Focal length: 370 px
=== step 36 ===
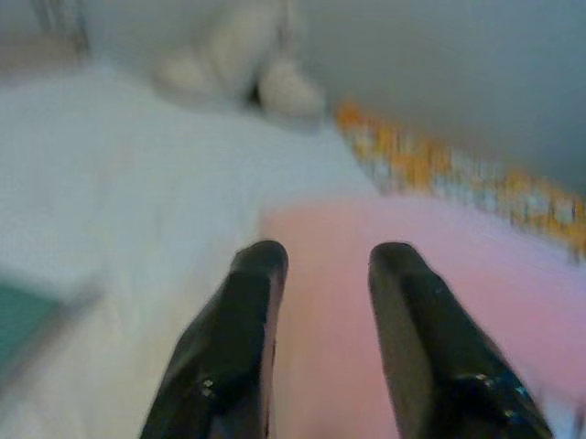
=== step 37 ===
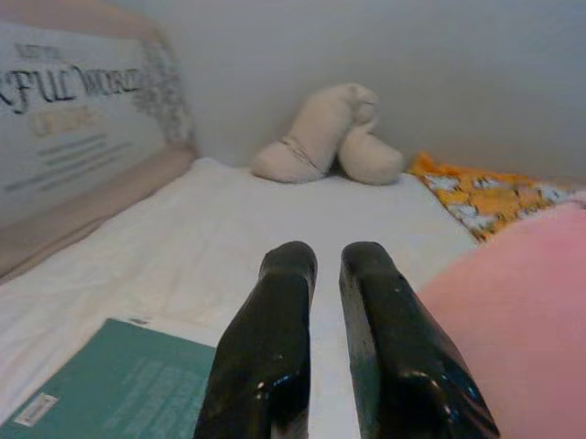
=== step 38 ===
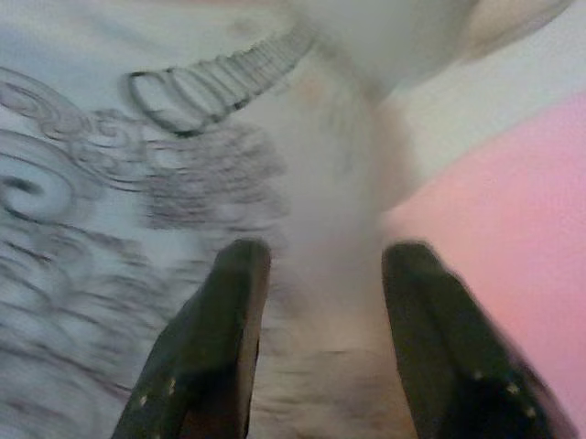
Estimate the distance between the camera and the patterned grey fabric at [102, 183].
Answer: 17.5 cm
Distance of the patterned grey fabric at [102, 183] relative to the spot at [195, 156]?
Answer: 6.8 cm
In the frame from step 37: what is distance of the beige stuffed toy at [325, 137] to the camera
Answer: 116.8 cm
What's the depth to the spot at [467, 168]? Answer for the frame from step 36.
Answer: 96.0 cm
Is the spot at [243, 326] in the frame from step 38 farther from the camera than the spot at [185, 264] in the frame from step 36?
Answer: no
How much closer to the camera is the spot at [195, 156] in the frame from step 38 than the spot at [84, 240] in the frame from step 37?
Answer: 49.1 cm
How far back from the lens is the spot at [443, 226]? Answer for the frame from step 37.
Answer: 88.0 cm
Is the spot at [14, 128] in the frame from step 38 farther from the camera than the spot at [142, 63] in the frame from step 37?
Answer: no
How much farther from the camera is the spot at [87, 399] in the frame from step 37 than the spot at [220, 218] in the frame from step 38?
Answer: 15.0 cm
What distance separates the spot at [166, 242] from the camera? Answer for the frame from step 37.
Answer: 72.9 cm
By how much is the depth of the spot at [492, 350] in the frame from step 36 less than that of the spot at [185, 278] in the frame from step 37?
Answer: 54.2 cm
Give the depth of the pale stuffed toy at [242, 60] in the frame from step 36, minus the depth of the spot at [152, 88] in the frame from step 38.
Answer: 75.3 cm
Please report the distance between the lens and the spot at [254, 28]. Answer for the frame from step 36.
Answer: 96.8 cm
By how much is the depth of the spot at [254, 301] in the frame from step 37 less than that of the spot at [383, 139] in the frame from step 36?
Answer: 91.0 cm
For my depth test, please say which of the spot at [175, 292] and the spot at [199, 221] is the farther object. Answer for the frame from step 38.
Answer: the spot at [199, 221]
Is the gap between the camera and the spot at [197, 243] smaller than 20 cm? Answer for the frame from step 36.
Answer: no
